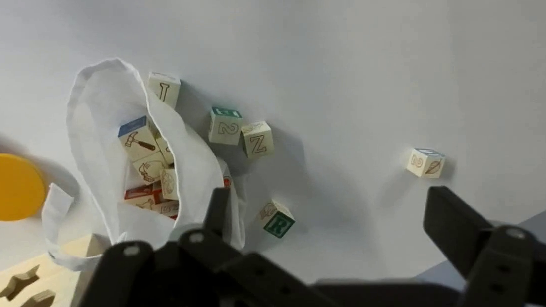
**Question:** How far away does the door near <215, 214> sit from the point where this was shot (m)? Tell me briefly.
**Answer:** I don't see a door.

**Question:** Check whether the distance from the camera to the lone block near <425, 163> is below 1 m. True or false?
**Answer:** true

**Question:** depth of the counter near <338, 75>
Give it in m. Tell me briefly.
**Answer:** It's about 0.415 m away.

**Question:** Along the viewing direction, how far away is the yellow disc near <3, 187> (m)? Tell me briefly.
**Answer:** Somewhere near 0.347 m.

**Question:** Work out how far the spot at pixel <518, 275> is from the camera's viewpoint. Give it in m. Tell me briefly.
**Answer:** Its depth is about 0.091 m.

